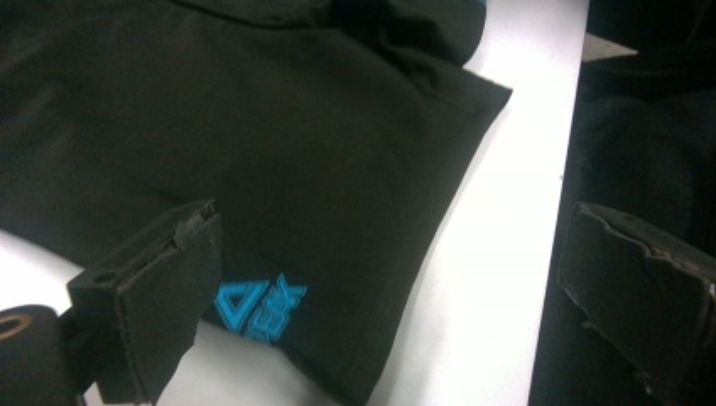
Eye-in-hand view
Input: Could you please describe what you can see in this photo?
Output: A piece of dark fabric, which looks like a garment, lies on a bright white surface. More dark material is visible on the right, beyond the edge of that surface. Two dark, worn gripper fingers reach in from the left and right sides.
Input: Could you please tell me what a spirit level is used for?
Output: A spirit level is used to check whether a surface is perfectly horizontal or vertical.
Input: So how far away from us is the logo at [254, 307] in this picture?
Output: Around 141 mm
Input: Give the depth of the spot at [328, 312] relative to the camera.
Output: Around 148 mm
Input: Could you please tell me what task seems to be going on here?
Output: The gripper seems to be getting ready to handle or fold a piece of cloth.
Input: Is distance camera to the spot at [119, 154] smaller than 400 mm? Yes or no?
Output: Yes
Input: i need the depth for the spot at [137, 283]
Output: Around 61 mm
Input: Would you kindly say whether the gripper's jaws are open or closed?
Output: They are open.
